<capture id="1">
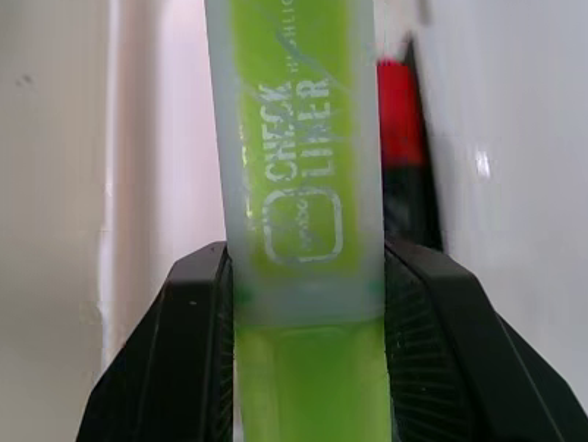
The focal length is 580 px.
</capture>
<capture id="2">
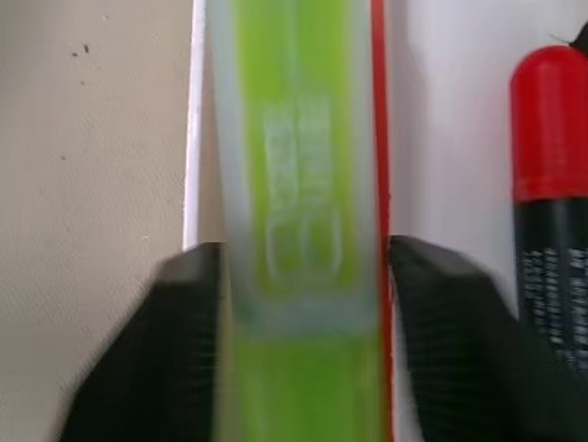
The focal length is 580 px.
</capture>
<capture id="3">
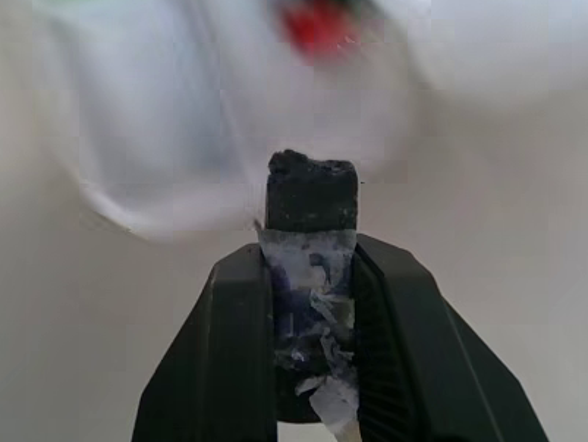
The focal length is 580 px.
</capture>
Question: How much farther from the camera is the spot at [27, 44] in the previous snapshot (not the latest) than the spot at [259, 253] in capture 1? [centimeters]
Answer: 4.0cm.

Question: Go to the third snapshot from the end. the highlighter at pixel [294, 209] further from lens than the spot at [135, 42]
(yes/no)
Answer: No.

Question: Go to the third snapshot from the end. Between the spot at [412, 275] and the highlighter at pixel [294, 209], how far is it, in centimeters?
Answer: 2.0cm.

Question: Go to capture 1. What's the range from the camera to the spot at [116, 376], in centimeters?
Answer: 6.5cm.

